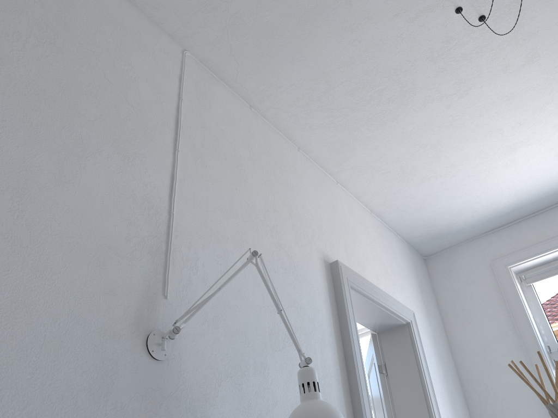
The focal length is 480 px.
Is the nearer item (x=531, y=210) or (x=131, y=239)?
(x=131, y=239)

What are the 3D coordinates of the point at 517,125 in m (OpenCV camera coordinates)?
(1.48, -0.54, 2.98)

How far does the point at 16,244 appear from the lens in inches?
49.0

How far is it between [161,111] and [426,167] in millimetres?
1932

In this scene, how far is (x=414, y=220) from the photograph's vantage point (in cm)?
373

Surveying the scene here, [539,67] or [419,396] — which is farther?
[419,396]

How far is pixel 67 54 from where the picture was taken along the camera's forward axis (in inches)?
67.0

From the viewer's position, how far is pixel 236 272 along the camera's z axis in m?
1.72

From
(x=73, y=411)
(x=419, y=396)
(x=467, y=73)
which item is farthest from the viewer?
(x=419, y=396)

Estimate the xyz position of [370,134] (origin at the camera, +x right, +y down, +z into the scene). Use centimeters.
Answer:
(56, -48, 295)

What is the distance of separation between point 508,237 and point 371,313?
61.6 inches

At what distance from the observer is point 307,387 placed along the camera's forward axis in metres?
1.57

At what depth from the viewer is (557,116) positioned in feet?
9.65

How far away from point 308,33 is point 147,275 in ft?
4.81

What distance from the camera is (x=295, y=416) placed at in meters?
1.49

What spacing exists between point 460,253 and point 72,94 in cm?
333

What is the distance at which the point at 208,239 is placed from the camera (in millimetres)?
1893

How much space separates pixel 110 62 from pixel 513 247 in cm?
322

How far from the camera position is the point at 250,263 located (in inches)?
80.8

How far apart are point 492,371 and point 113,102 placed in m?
3.13

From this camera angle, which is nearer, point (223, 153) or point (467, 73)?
point (223, 153)

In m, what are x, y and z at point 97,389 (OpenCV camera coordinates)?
(-0.47, 0.46, 1.25)

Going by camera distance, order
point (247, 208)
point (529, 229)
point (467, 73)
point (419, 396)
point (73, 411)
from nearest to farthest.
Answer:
point (73, 411), point (247, 208), point (467, 73), point (419, 396), point (529, 229)
